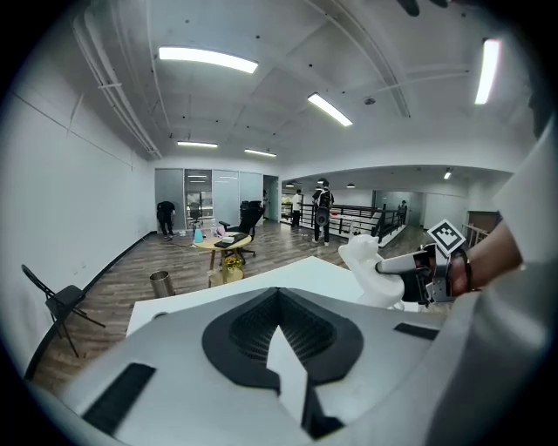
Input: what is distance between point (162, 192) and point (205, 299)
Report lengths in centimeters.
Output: 556.4 cm
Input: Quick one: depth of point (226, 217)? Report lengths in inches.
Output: 208.8 in
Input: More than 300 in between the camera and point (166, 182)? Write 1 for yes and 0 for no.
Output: 0
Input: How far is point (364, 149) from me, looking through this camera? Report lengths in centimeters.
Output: 303.3 cm
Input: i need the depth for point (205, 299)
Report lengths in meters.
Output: 0.405 m
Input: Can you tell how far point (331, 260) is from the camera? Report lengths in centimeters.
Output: 245.9 cm
